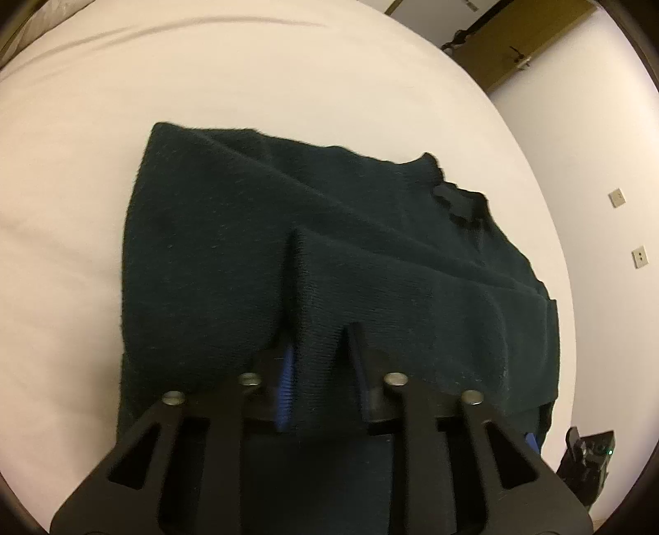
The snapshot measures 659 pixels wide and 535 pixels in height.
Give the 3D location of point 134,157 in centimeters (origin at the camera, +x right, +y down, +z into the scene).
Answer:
(-10.3, -5.9, 10.0)

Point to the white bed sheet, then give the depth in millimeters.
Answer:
[288, 74], 170 millimeters

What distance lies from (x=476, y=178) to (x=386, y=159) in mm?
161

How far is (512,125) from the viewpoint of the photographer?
134.6 centimetres

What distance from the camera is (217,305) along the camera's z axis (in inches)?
3.94

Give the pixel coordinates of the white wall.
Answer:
(597,165)

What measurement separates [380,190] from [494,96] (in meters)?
2.480

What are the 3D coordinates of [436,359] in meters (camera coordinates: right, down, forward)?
(0.068, 0.056, 0.136)

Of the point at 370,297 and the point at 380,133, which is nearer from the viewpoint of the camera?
the point at 370,297

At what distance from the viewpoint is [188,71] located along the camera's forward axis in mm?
128

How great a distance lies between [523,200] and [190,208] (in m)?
0.499

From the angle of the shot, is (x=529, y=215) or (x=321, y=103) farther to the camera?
(x=529, y=215)

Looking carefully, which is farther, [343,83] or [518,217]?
[518,217]

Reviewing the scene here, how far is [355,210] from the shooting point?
142mm

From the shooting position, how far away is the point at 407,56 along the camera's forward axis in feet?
1.173

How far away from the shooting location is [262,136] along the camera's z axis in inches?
5.02

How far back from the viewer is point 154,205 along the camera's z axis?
0.096 metres

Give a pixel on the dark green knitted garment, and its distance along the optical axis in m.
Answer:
[255, 231], 0.113 m

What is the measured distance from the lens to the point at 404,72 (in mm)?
299

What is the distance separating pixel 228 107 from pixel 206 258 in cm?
10.3
